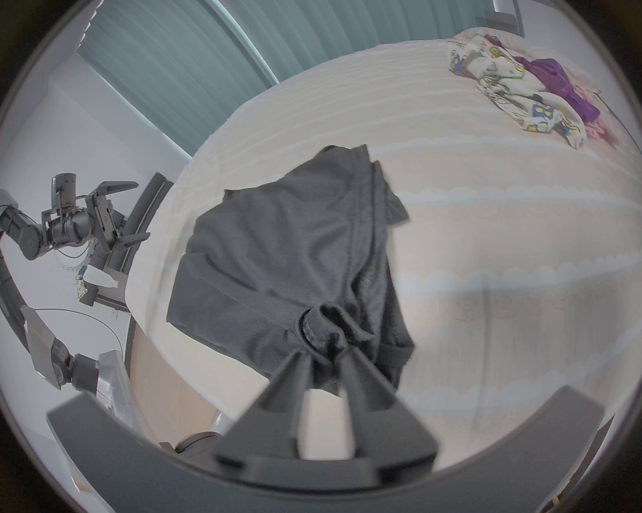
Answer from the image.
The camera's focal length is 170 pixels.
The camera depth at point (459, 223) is 4.4 inches.
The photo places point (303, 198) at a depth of 7.5 inches.
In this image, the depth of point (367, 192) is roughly 6.3 inches.
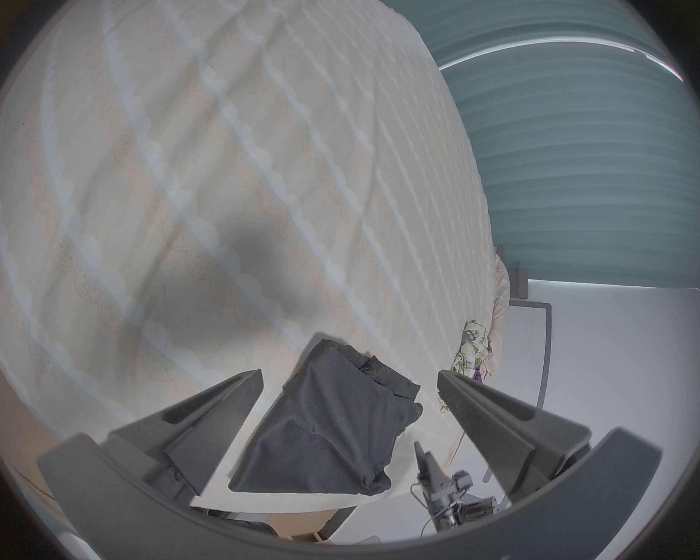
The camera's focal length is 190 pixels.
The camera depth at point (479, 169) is 42.6 inches.
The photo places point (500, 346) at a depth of 36.9 inches.
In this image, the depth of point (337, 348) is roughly 7.8 inches.
